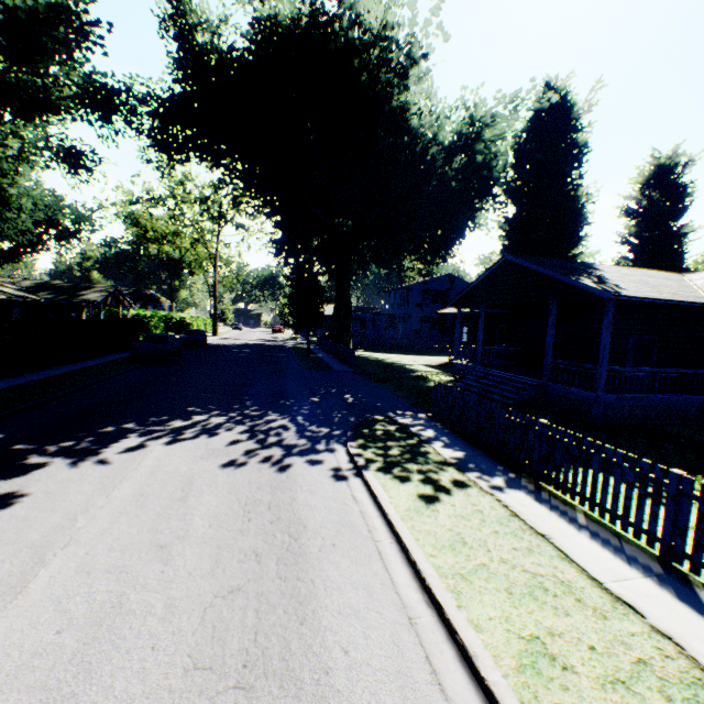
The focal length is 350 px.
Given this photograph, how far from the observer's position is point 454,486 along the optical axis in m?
6.66

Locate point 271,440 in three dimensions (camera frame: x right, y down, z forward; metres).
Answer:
(-2.03, 2.23, 8.85)

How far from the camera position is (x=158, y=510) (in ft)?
17.9

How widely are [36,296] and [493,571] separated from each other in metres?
45.4

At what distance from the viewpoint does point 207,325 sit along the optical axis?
60719mm

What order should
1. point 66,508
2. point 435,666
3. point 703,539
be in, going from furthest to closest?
point 66,508 > point 703,539 > point 435,666

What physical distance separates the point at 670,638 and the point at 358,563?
3.29 m

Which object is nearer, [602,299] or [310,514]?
[310,514]

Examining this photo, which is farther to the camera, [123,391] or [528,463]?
[123,391]

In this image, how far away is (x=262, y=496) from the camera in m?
6.09

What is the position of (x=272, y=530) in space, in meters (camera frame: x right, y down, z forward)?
(-1.16, 2.60, 5.12)

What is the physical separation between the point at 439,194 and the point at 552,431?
25614 mm

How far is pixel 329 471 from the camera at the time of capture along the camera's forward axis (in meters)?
7.30

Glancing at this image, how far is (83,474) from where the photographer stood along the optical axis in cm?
649

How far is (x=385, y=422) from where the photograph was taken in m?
10.7

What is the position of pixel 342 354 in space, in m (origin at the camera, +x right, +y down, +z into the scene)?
(-0.72, 0.21, 27.25)

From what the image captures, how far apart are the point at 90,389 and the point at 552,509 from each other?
599 inches

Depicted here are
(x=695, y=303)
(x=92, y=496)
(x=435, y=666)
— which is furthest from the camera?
(x=695, y=303)

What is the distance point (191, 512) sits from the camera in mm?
5477

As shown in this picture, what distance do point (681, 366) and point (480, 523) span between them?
14.5 m

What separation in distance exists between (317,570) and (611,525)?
4.92m

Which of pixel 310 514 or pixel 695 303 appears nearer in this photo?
pixel 310 514

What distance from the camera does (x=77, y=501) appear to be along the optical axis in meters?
5.60
